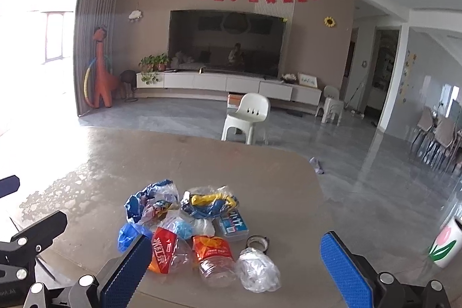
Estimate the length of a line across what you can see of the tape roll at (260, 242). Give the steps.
True span ≈ 4.8 cm
Edge pixels: (247, 238), (268, 246)
Span in the image = sqrt((268 - 247)^2 + (246 - 238)^2) = 22 px
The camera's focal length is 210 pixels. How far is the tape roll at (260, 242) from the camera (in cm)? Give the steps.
Distance = focal length * true span / span in the image = 210 * 4.8 / 22 = 45.8 cm
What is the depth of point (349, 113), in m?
3.679
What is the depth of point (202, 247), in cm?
36.4
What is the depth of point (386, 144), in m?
2.566
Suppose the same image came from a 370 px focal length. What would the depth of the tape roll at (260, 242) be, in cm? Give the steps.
Distance = focal length * true span / span in the image = 370 * 4.8 / 22 = 80.7 cm
